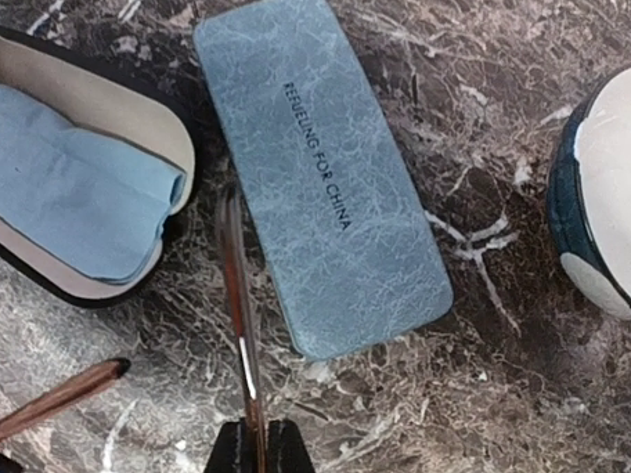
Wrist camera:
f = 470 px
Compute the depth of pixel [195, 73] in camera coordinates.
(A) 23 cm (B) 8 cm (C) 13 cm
(A) 23 cm
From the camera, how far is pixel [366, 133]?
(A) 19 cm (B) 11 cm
(A) 19 cm
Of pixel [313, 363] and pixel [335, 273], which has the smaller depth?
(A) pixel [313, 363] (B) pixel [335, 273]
(B) pixel [335, 273]
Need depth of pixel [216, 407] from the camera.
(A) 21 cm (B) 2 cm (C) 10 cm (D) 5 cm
(A) 21 cm
